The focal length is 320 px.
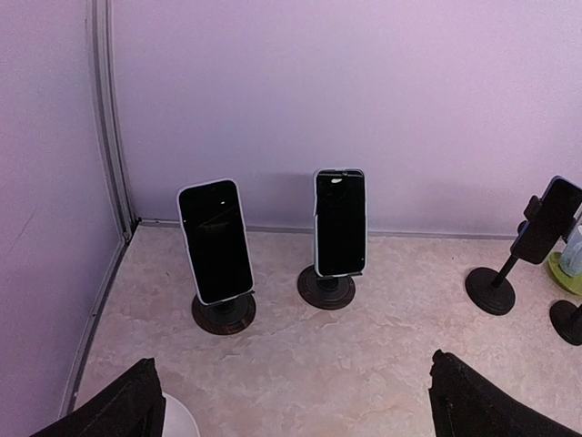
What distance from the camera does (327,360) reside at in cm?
40.2

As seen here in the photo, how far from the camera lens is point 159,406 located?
90 mm

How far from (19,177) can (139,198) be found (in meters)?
0.31

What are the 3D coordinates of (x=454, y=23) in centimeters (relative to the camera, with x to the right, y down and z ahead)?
(26.4, -31.8, 40.9)

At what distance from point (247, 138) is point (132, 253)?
28.2 cm

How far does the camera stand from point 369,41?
431 millimetres

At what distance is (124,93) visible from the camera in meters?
0.45

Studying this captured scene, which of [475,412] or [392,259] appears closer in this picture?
[475,412]

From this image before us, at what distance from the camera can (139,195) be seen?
573mm

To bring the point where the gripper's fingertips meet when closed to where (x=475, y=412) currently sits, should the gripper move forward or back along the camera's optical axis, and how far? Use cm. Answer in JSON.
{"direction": "back", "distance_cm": 3.0}

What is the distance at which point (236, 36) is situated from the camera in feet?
1.37

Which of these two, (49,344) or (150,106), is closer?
(49,344)

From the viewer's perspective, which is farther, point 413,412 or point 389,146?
point 389,146

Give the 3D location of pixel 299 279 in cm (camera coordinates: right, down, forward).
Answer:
(1.2, 9.6, 50.8)

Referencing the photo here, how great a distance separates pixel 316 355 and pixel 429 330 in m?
0.19

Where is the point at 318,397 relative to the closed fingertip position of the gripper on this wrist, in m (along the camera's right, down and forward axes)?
(0.032, 0.171, 0.264)

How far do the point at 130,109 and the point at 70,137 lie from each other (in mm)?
125

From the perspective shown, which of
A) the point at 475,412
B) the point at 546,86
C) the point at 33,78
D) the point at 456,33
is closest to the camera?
the point at 475,412

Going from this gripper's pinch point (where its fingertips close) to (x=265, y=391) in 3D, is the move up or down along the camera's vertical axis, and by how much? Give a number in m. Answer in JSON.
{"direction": "down", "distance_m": 0.162}

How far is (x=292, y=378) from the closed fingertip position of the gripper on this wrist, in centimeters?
32.1

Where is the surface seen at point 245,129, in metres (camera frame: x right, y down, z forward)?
(-0.075, -0.146, 0.510)

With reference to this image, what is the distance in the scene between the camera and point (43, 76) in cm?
27.8

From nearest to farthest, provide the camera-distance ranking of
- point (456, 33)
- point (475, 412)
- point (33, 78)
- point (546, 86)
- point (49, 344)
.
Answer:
point (475, 412)
point (33, 78)
point (49, 344)
point (456, 33)
point (546, 86)

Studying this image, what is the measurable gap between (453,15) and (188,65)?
0.43m

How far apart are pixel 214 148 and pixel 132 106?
16.0 centimetres

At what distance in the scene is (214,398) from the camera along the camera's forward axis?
341 mm

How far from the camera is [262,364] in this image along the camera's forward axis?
1.272 ft
